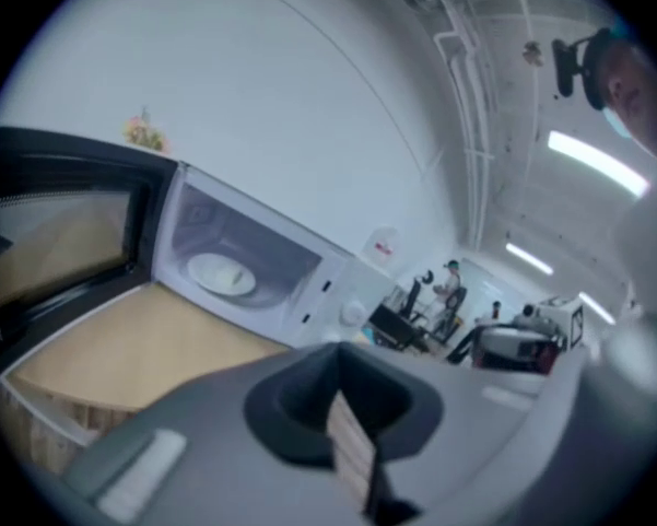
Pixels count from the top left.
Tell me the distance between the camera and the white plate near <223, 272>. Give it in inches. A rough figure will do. Roughly 13 inches.
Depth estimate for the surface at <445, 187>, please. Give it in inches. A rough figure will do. It's about 88 inches away.
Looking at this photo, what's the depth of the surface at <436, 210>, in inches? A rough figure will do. It's roughly 93 inches from the lens.
